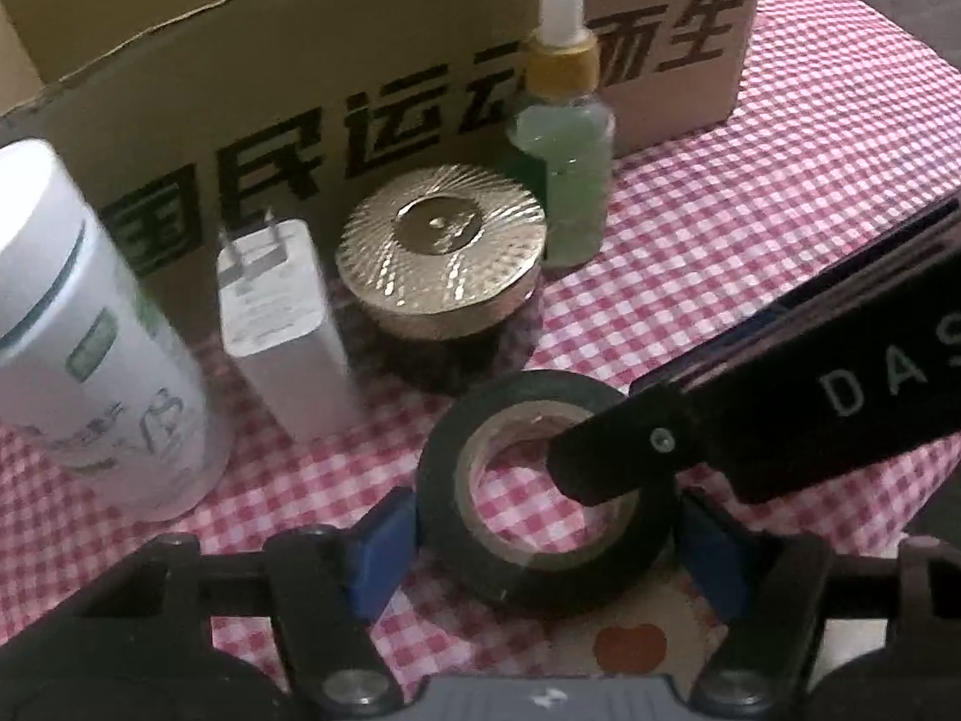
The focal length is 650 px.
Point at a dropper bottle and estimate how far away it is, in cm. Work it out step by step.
Pixel: (563, 133)
Edge pixels: (512, 120), (613, 120)
Apparent span = 613 - 512 = 101 px
True span: about 2.9 cm
Distance from the camera = focal length * true span / apparent span = 650 * 2.9 / 101 = 18.7 cm
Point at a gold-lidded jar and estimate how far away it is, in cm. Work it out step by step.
Pixel: (438, 253)
Edge pixels: (372, 319), (544, 224)
Apparent span = sqrt((544 - 372)^2 + (319 - 224)^2) = 196 px
True span: about 5.2 cm
Distance from the camera = focal length * true span / apparent span = 650 * 5.2 / 196 = 17.2 cm
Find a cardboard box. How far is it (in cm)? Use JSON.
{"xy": [294, 31], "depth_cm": 14.2}
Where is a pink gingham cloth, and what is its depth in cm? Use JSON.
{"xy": [850, 128], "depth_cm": 26.7}
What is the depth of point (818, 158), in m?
0.252
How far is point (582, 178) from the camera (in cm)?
19.0
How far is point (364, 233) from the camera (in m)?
0.171
